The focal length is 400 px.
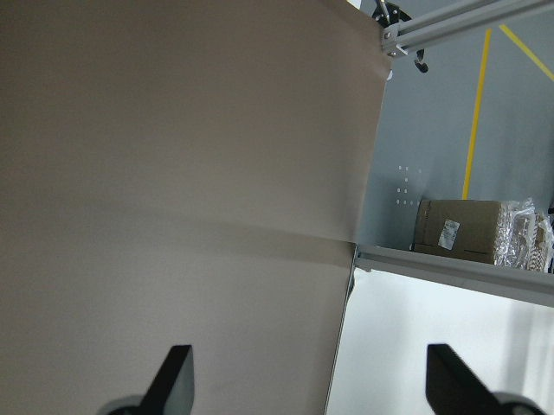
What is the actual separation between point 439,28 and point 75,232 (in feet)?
1.36

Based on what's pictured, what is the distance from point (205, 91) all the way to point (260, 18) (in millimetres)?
96

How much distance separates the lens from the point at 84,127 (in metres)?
0.31

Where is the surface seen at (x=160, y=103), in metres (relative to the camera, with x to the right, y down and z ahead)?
(-0.100, -0.088, 0.341)

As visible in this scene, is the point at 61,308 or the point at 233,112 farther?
the point at 233,112

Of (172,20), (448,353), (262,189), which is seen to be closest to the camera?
(448,353)

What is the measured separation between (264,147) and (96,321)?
214mm

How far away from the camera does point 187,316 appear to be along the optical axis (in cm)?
35.7

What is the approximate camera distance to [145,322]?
1.105ft

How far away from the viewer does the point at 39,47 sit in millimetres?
293

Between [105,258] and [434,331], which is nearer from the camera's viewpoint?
[105,258]

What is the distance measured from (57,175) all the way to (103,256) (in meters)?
0.07

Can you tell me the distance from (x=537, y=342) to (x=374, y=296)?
0.55 meters

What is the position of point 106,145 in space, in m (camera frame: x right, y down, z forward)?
(-0.136, -0.048, 0.319)

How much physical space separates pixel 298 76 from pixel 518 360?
2.368 ft

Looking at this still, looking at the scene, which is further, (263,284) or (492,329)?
(492,329)

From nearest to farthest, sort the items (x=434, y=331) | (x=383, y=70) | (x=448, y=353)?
(x=448, y=353), (x=383, y=70), (x=434, y=331)

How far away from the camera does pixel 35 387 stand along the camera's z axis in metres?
0.29

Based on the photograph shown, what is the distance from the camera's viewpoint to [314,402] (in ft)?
1.45

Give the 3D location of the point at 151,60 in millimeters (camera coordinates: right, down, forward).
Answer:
(-107, -122, 336)

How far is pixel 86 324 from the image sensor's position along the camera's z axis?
0.31 meters

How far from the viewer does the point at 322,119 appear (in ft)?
1.42

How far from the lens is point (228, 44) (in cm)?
37.2
